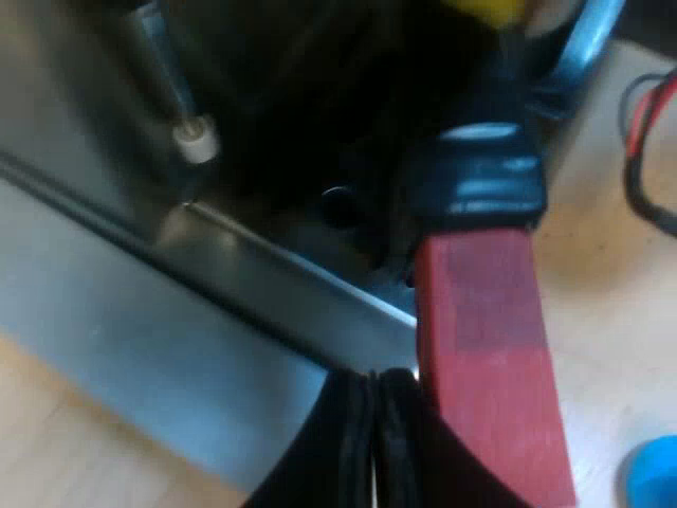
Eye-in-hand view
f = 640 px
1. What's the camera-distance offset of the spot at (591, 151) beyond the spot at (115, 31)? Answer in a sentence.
The spot at (591, 151) sits 171mm further back.
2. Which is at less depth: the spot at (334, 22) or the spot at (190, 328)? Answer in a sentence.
The spot at (190, 328) is closest.
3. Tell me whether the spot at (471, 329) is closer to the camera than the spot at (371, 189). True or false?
True
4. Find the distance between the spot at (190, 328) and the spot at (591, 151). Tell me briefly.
roughly 231mm
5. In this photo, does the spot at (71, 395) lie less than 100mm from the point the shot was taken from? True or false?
False
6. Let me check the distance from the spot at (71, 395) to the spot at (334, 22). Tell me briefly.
Around 206mm.
